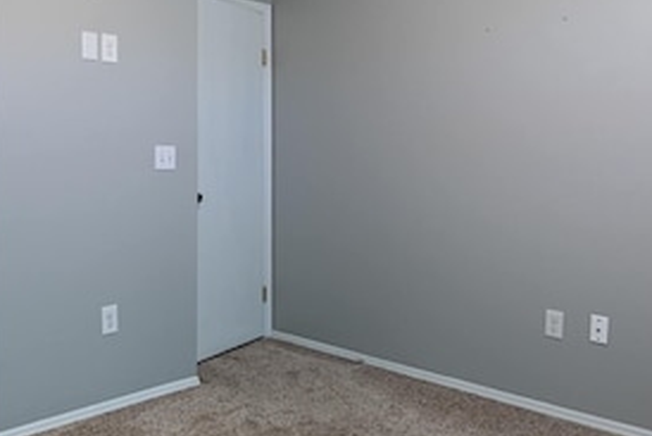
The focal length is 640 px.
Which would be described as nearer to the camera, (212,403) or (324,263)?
(212,403)

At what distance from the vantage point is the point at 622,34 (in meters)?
2.75

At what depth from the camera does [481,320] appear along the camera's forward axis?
3.24 meters

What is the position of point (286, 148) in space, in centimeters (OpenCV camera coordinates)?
(-26, -44, 396)

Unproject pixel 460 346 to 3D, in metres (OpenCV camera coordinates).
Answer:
(0.64, 0.62, 3.33)

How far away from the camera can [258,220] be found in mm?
4011

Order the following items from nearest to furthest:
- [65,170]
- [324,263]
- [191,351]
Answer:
[65,170], [191,351], [324,263]

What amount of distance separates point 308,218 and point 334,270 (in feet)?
1.17

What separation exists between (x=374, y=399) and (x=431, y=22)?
1.88 metres

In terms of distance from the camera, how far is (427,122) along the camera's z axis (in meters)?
3.35

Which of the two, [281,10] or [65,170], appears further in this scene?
[281,10]

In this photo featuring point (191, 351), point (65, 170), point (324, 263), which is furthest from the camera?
point (324, 263)

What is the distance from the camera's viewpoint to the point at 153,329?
3.04 m

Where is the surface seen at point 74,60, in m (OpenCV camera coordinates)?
(-1.09, -0.68, 2.62)

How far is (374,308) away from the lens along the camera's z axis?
3.64m

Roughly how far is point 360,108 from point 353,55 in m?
0.30

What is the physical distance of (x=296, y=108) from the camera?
389 centimetres

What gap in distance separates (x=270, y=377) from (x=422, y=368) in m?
0.79

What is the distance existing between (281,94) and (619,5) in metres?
1.92

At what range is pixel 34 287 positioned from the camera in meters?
2.57

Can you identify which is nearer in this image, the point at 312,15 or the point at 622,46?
the point at 622,46

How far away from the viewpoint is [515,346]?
10.3 feet

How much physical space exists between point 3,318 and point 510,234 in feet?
7.42
